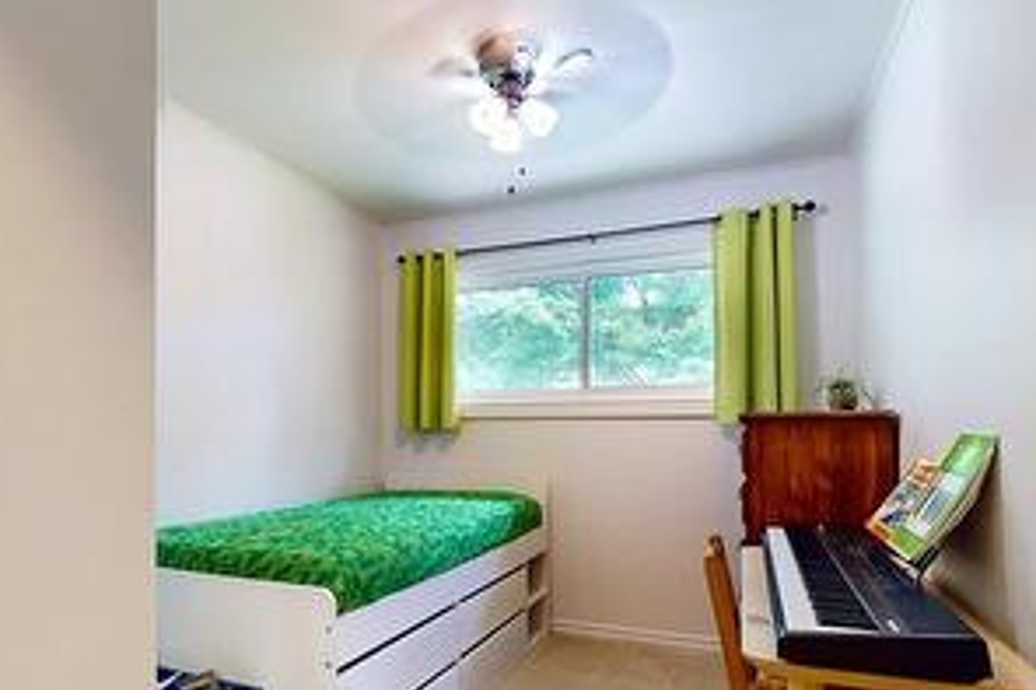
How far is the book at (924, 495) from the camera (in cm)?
132.9
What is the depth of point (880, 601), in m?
1.011
